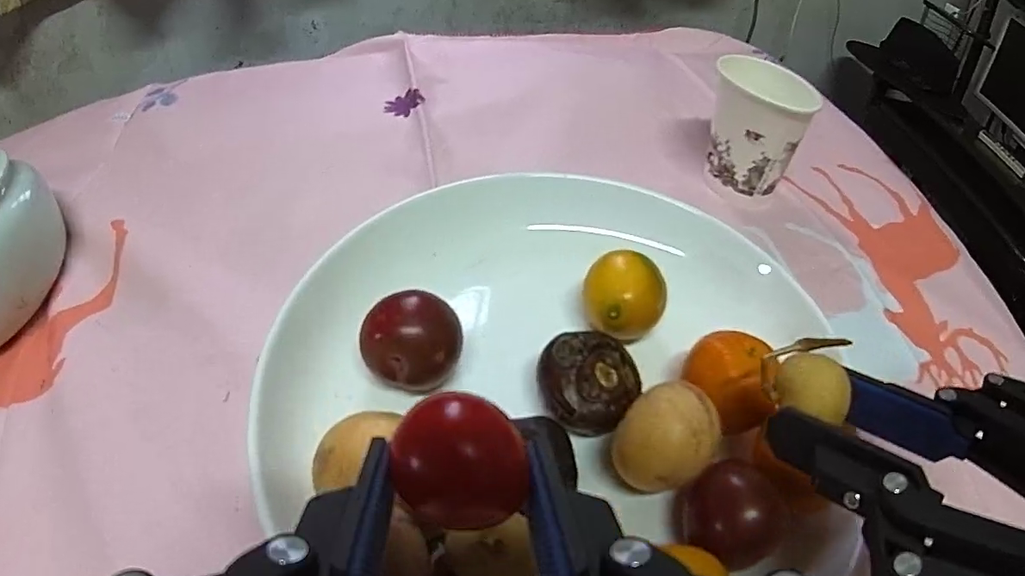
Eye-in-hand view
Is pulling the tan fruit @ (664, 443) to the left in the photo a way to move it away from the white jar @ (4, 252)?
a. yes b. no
b
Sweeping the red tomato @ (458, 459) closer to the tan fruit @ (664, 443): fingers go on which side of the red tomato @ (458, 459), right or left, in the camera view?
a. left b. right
a
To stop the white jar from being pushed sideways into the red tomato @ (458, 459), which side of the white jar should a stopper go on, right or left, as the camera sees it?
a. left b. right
b
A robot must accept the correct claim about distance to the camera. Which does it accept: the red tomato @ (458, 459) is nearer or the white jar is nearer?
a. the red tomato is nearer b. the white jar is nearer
a
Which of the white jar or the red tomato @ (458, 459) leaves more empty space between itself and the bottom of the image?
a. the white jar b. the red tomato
a
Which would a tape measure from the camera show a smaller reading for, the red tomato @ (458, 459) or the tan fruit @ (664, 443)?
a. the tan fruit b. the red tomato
b
